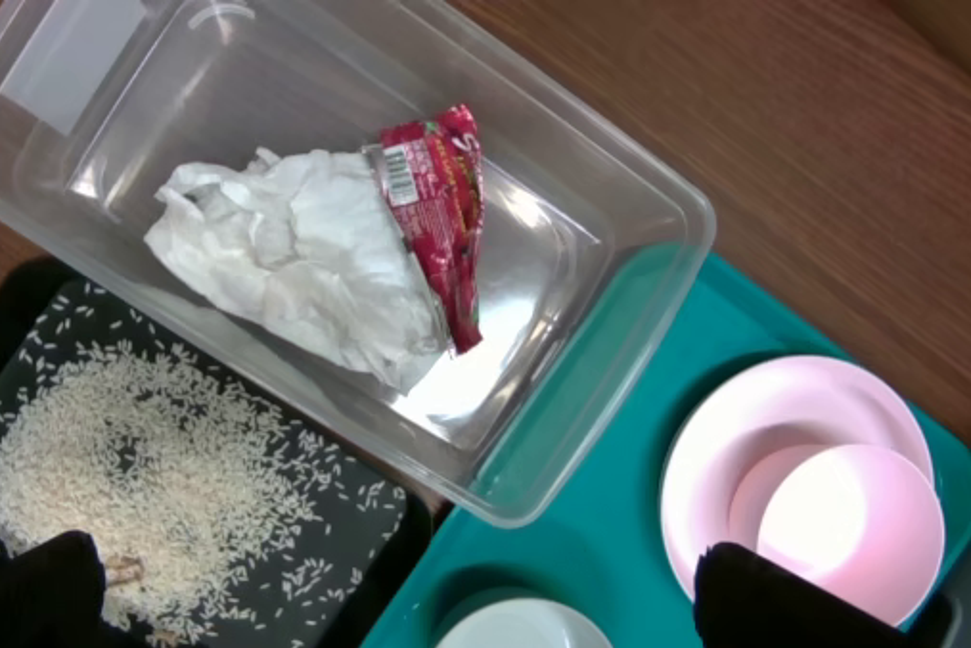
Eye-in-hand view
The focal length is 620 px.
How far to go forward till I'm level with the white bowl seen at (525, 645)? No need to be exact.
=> 8 in
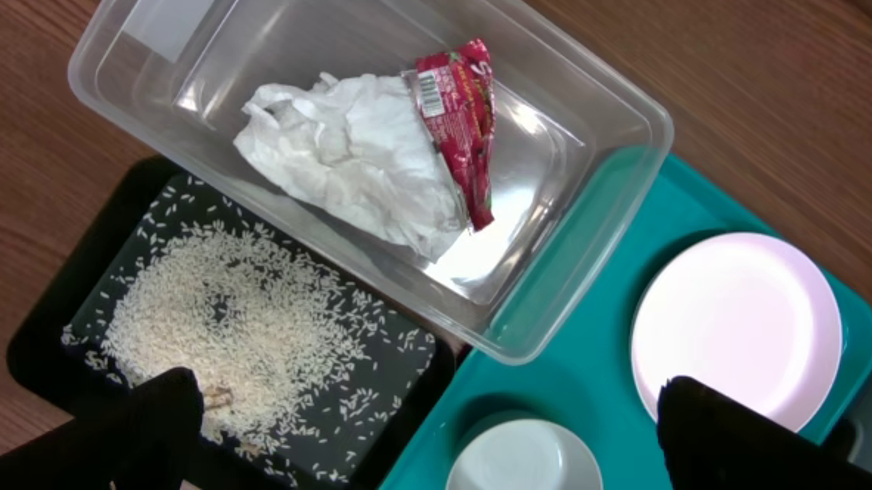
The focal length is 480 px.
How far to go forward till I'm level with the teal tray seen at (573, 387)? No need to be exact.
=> 9 in
